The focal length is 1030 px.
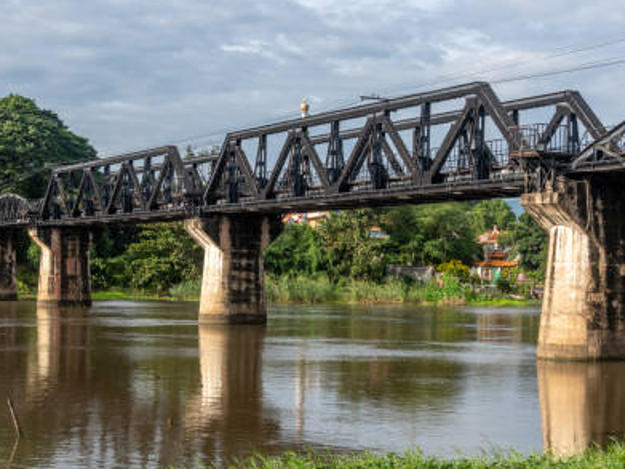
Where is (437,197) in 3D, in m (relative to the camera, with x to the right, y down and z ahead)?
(7.10, -2.09, 58.30)

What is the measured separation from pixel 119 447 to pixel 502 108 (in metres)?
32.8

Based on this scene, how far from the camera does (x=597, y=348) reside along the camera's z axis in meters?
45.9

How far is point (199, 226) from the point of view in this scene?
77213 mm

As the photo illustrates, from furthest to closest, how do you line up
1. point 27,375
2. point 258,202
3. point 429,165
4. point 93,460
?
point 258,202 > point 429,165 > point 27,375 > point 93,460

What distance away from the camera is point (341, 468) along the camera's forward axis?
19494 millimetres

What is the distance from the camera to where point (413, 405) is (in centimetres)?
3414

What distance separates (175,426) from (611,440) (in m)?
12.0

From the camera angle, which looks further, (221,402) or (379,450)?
(221,402)

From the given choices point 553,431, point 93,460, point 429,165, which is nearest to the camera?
point 93,460

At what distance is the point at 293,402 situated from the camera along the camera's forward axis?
3486 centimetres

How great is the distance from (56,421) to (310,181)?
4244 cm

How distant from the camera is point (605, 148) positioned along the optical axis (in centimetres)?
4492

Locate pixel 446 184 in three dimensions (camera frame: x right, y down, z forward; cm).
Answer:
(727, -268, 5542)

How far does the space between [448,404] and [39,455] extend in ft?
49.8

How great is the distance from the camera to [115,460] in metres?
24.0

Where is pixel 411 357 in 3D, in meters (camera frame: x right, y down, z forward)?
(5.04, 6.26, 52.11)

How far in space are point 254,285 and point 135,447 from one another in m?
51.4

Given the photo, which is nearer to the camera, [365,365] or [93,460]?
[93,460]

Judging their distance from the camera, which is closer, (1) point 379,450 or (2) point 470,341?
(1) point 379,450

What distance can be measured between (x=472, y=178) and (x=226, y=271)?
2732 cm

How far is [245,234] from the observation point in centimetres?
7803

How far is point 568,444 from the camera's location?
88.4 ft
